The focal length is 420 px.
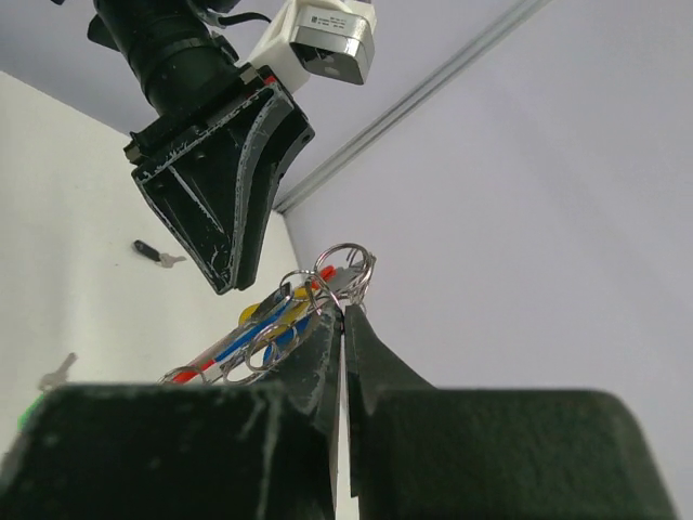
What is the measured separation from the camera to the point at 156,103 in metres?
0.254

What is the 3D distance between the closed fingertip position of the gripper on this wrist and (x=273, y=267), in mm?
747

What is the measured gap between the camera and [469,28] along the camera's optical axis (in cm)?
85.1

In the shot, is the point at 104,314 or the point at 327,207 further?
the point at 327,207

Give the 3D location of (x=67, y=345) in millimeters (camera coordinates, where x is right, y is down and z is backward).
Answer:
(-306, 89, -455)

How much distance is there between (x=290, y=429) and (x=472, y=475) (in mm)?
17

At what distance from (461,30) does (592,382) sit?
0.701m

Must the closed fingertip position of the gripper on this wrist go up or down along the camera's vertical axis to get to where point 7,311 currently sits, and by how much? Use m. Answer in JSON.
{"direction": "down", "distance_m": 0.032}

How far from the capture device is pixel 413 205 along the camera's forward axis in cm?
87.2

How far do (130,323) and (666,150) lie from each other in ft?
2.661

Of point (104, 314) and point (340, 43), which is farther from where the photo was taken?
point (104, 314)

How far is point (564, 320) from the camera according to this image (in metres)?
0.656

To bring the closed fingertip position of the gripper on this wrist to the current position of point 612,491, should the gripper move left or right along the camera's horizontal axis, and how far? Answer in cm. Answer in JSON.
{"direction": "right", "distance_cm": 2.0}

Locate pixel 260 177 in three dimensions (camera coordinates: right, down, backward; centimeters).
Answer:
(-5.8, -5.7, -27.9)

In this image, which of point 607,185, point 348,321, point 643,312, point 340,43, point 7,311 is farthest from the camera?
point 607,185

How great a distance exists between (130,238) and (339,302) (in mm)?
556

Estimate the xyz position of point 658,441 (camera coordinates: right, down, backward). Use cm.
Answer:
(41.2, 23.7, -55.3)

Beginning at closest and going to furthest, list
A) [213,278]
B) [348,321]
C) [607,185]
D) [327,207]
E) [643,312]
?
[348,321] → [213,278] → [643,312] → [607,185] → [327,207]

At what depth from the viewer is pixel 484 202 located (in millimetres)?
785

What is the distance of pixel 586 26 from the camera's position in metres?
0.767

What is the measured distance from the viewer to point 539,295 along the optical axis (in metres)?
0.686

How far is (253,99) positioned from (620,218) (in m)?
0.634

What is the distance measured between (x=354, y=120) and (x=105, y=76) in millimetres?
489

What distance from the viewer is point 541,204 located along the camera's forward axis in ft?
2.375

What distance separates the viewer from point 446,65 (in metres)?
0.900

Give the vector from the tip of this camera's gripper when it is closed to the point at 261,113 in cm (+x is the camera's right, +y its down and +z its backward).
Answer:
(-4.6, -10.0, -8.1)

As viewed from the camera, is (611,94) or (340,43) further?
(611,94)
